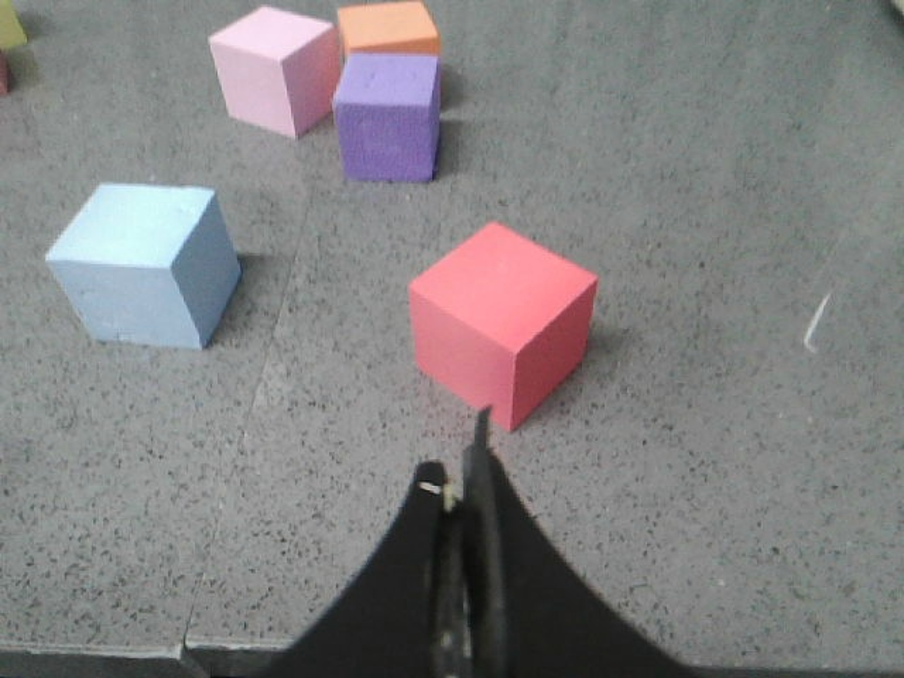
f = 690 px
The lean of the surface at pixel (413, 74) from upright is 88°.
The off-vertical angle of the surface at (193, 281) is 0°.
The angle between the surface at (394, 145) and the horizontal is 88°.
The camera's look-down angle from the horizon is 49°.
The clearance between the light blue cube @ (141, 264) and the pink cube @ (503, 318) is 10.9 centimeters.
